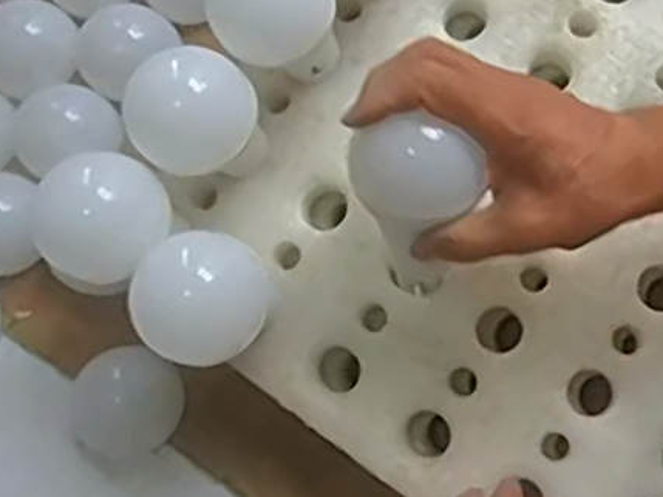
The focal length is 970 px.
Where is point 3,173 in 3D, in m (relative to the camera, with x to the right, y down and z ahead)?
(-0.204, -0.050, 0.655)

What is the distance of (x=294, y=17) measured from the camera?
50.9 centimetres

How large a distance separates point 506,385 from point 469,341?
0.031 metres

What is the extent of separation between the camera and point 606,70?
547 mm

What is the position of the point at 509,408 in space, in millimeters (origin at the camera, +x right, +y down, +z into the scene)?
(101, 88, 534)

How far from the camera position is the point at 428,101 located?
41.2cm

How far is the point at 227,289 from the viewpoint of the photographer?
491mm

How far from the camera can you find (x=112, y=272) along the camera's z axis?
1.664 feet

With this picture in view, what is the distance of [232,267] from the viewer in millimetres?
495

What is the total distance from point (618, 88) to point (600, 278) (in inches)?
4.46

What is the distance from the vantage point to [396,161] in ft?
1.431

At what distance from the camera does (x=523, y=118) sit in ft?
1.346

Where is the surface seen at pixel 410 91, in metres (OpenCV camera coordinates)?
(0.036, -0.068, 0.412)

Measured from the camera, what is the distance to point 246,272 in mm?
499
